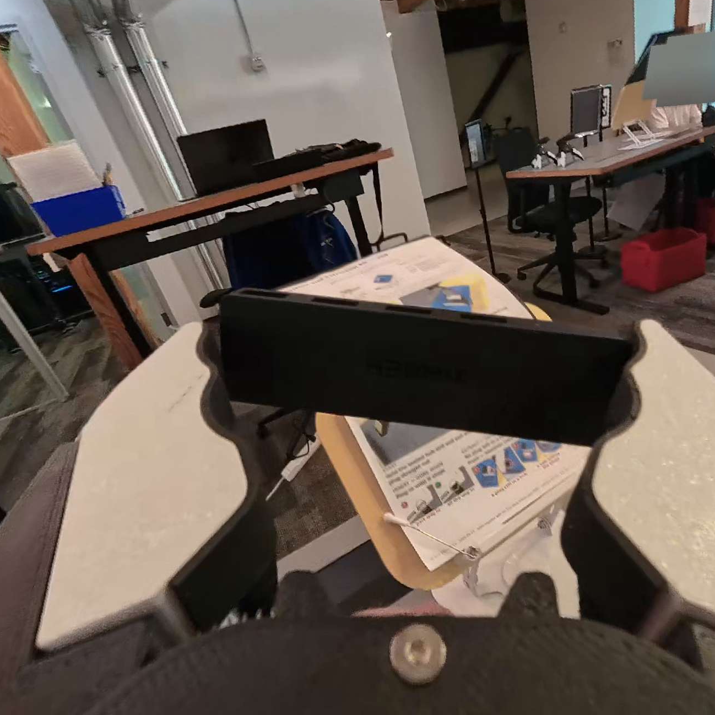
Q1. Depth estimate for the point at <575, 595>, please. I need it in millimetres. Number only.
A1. 525

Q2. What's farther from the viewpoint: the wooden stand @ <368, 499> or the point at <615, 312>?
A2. point at <615, 312>

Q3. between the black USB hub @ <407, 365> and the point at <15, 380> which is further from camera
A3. point at <15, 380>

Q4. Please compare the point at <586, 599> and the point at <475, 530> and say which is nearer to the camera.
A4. point at <586, 599>

